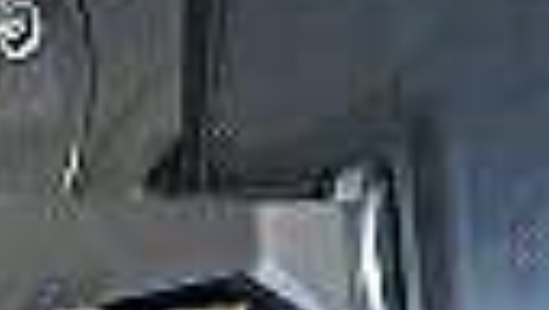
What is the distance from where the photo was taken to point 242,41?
1.770 feet

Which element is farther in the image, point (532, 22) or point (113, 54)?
point (113, 54)

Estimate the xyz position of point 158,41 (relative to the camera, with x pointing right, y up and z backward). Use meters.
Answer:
(-0.100, 0.099, -0.537)

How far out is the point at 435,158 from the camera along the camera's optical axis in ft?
1.304

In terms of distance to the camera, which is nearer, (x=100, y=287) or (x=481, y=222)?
(x=100, y=287)

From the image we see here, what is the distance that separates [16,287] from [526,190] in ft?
1.049

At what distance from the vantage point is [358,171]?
356 mm

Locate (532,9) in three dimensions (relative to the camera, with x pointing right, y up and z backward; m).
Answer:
(0.184, 0.104, -0.392)

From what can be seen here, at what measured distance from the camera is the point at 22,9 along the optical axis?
59.6cm

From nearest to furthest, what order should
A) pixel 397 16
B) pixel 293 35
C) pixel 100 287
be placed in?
1. pixel 100 287
2. pixel 397 16
3. pixel 293 35

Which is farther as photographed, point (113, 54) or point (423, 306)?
point (113, 54)

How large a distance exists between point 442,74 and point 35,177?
387 mm

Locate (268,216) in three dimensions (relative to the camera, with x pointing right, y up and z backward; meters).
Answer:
(-0.002, -0.028, -0.257)

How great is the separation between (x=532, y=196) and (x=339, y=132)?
6.56 inches

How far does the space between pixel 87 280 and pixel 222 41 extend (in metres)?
0.407

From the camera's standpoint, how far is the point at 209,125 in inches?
20.54

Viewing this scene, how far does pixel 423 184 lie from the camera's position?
39.7 cm

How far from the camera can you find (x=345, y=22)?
49.6 centimetres

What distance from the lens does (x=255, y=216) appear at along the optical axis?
0.249 metres

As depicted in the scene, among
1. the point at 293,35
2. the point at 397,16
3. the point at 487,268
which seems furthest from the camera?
the point at 293,35

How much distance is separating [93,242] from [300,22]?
1.252ft

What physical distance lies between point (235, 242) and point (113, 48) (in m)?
0.372

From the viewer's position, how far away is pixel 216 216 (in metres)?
0.226
